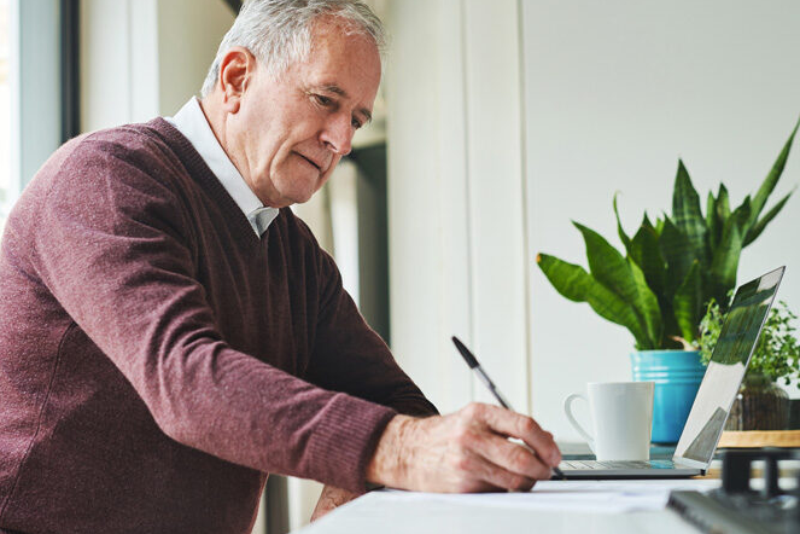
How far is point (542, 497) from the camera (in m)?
0.840
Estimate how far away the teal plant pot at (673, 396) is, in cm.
170.9
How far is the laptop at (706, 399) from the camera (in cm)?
122.3
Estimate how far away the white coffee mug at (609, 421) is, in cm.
131.5
